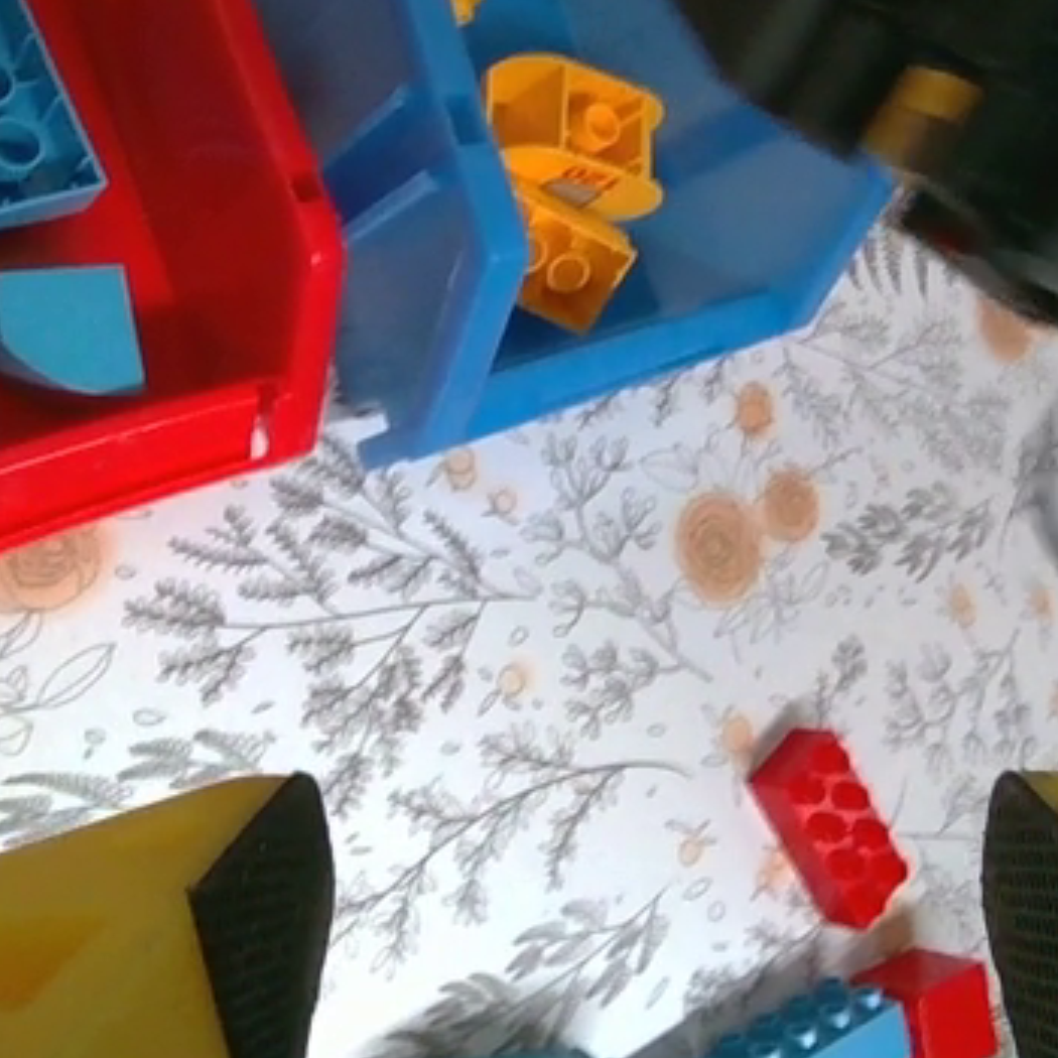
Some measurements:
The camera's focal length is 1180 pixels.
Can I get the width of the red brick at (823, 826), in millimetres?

Around 35 mm across.

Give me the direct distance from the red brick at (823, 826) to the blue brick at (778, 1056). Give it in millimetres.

Best guess: 73 mm.

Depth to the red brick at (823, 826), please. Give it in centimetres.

It's roughly 40 cm from the lens.

